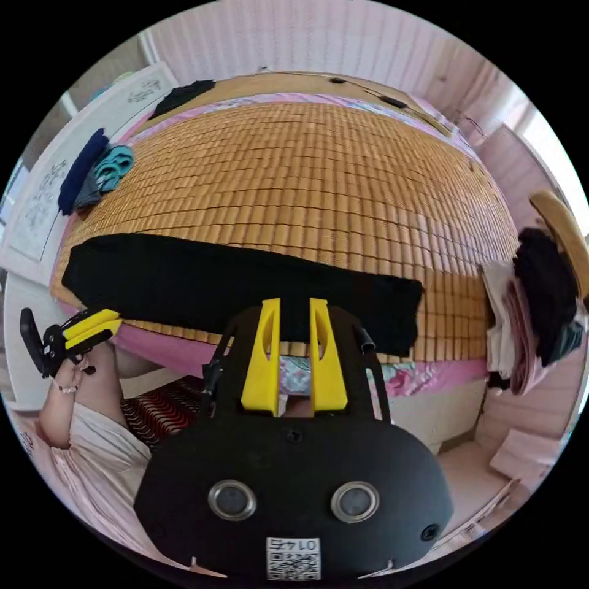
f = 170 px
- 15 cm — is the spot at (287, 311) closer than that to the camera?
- No
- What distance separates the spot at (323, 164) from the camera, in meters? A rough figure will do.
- About 0.33 m
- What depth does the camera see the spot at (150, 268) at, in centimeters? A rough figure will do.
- About 28 cm
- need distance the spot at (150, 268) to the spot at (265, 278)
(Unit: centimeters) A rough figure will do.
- About 26 cm
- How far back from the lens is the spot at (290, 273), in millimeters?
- About 272 mm
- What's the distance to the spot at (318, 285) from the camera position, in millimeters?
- About 268 mm
